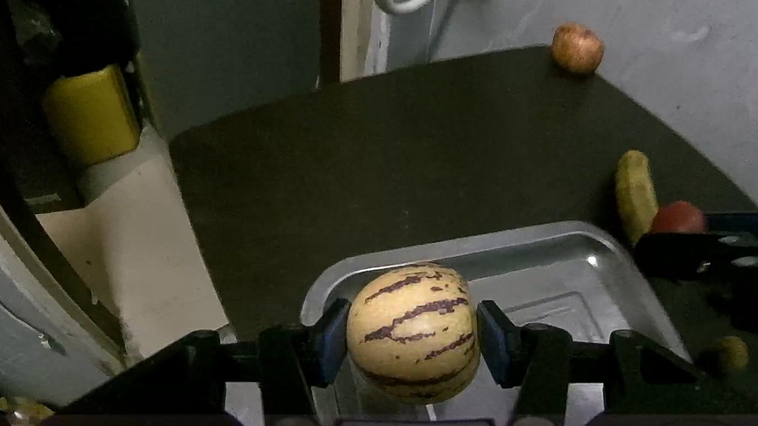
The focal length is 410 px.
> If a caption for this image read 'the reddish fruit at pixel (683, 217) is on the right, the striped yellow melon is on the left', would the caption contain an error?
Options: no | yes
no
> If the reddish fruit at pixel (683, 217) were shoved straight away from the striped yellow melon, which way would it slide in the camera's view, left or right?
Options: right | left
right
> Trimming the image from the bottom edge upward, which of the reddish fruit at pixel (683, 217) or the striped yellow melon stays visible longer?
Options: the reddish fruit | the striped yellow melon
the reddish fruit
